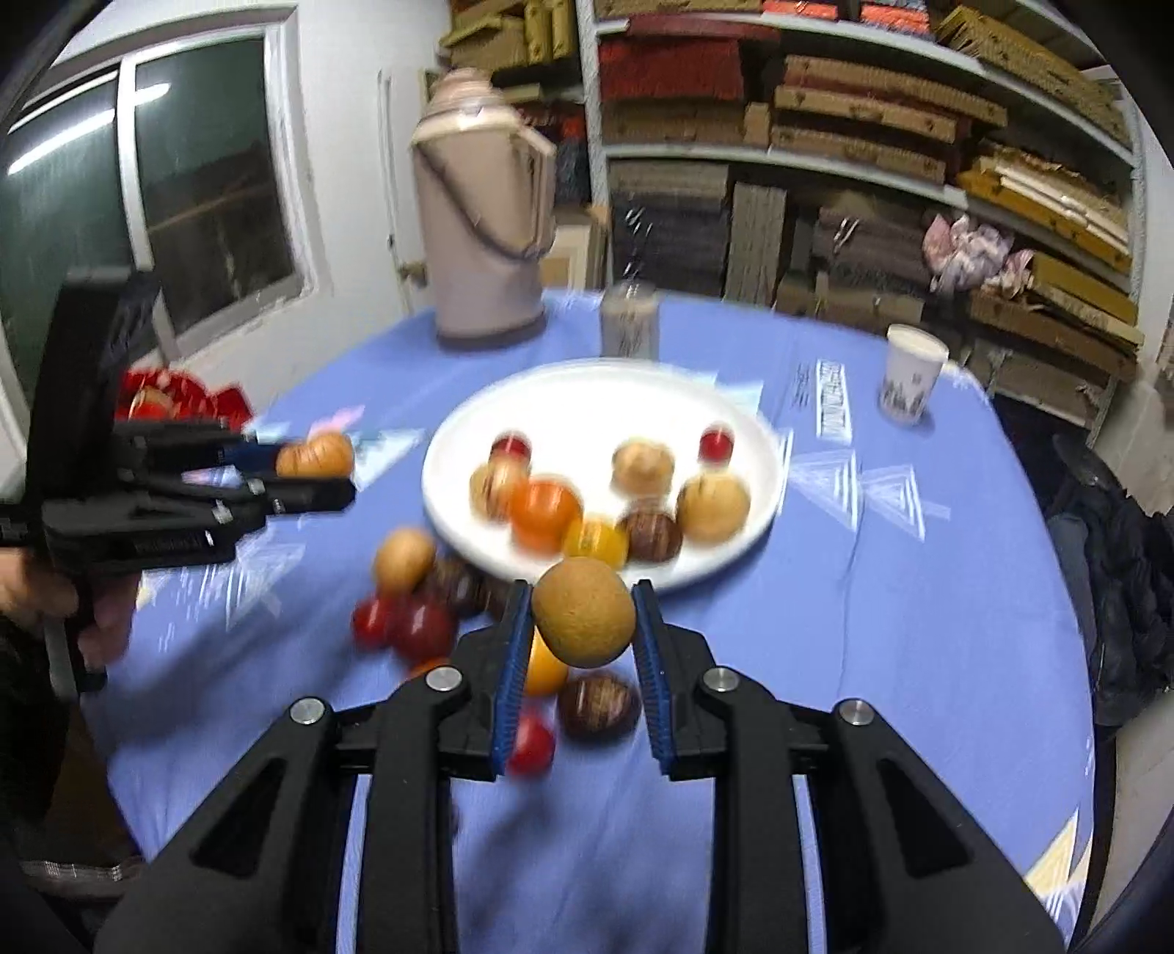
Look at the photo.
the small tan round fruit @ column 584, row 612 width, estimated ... 2.5 cm.
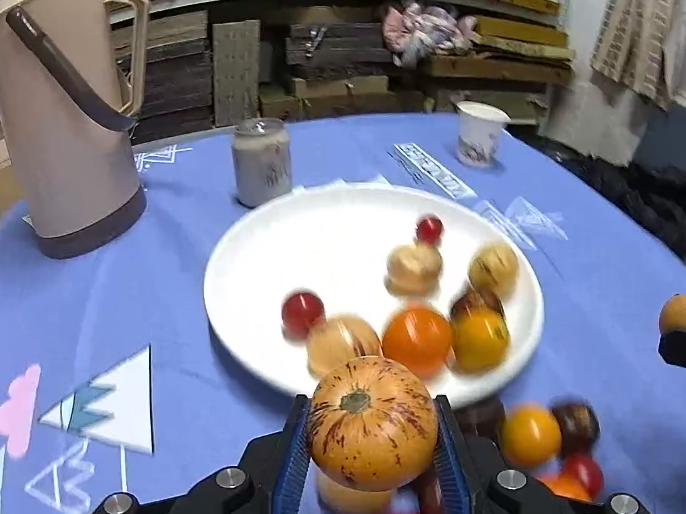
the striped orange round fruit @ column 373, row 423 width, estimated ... 3.7 cm.
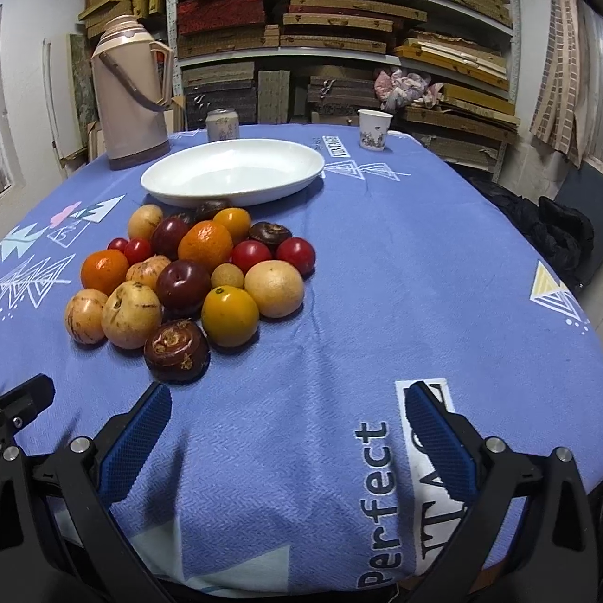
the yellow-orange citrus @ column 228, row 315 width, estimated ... 3.6 cm.
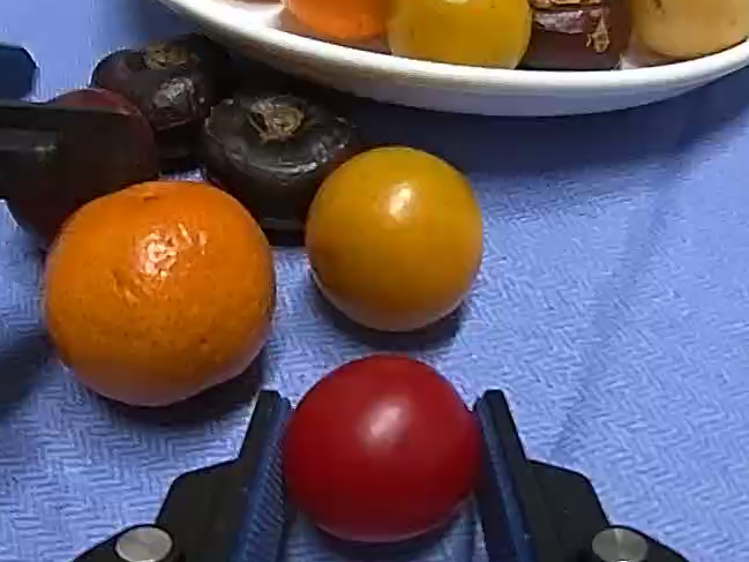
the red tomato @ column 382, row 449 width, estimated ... 3.0 cm.
